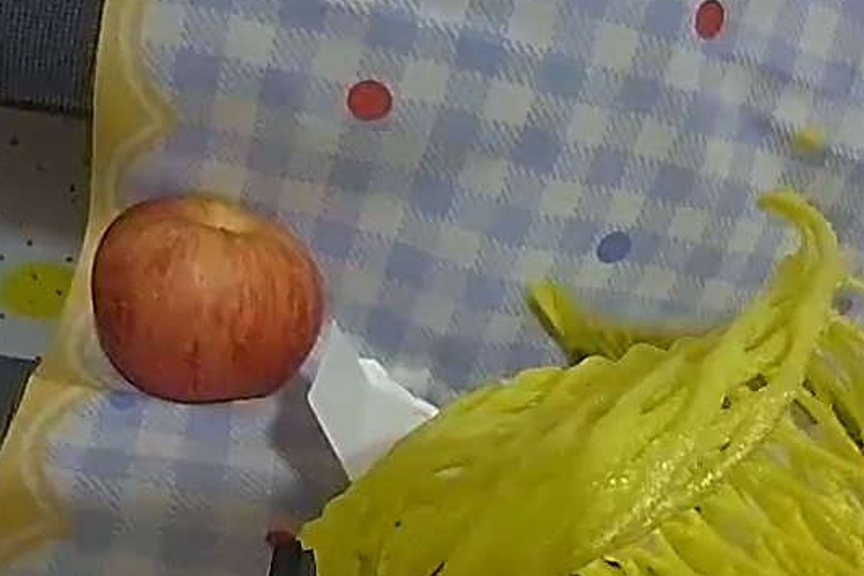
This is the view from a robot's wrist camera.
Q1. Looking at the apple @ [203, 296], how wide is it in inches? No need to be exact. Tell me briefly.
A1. Somewhere near 3 inches.

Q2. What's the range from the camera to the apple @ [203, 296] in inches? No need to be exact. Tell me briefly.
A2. Close to 13 inches.

